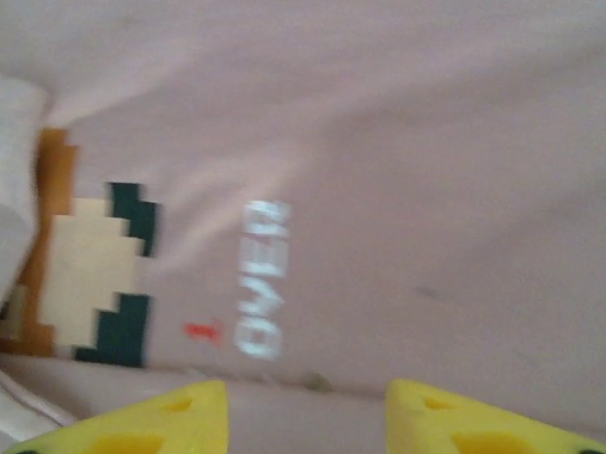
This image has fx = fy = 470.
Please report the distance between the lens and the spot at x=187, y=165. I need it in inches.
7.1 inches
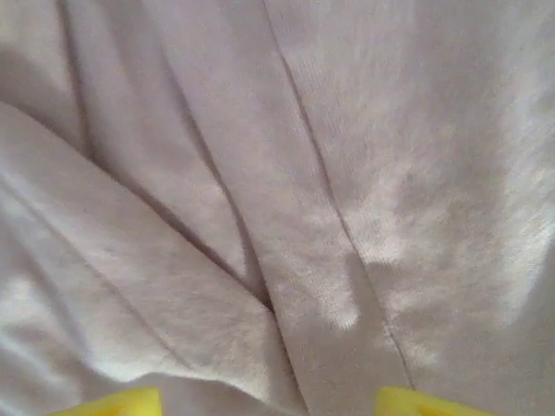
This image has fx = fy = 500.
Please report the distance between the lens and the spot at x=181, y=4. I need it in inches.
4.9 inches
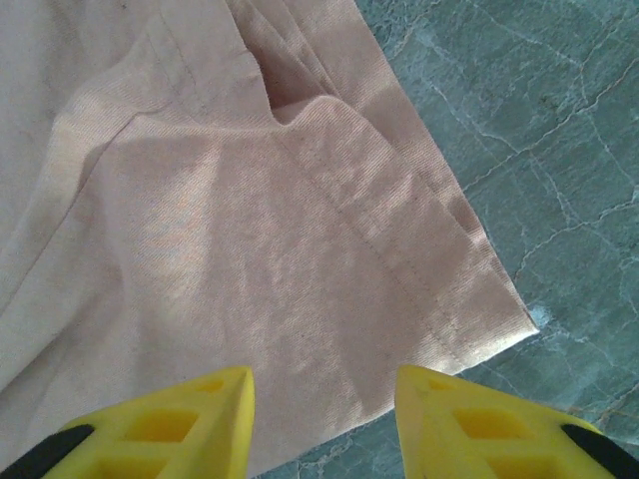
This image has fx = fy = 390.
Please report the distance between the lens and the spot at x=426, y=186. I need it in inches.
5.1 inches
